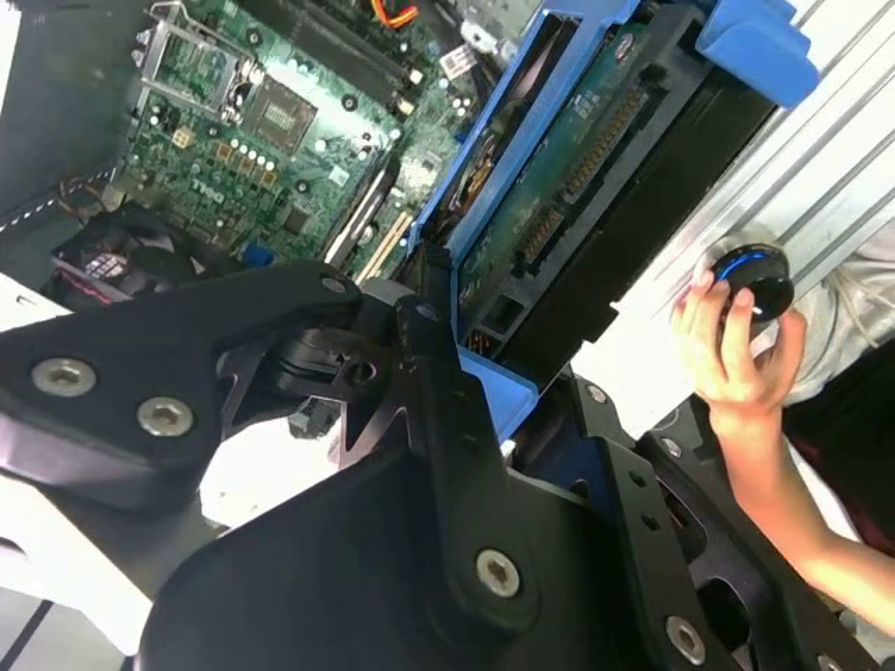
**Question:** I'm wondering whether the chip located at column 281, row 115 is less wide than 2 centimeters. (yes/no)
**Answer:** No.

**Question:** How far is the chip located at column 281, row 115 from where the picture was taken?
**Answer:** 40.0 centimeters.

